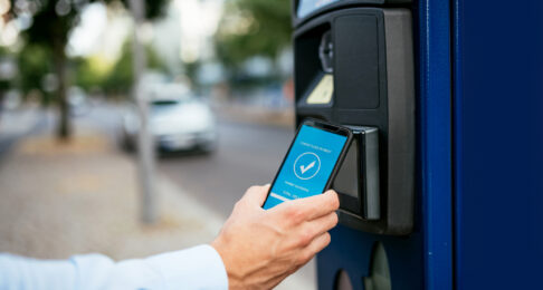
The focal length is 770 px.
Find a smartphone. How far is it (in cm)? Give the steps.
Position in the image: (310, 162)
Edge pixels: (267, 209), (339, 126)
Size in the image = √((339 - 267)² + (209 - 126)²) = 110 px
Actual size ≈ 13.3 cm
Distance from the camera = focal length × actual size / size in the image = 770 × 13.3 / 110 = 93.1 cm
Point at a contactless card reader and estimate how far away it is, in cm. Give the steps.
Position in the image: (360, 175)
Edge pixels: (358, 218), (362, 126)
Size in the image = √((362 - 358)² + (218 - 126)²) = 92 px
Actual size ≈ 11.3 cm
Distance from the camera = focal length × actual size / size in the image = 770 × 11.3 / 92 = 94.6 cm
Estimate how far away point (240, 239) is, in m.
0.899
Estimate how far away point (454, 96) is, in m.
0.927
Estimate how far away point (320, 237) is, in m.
0.903
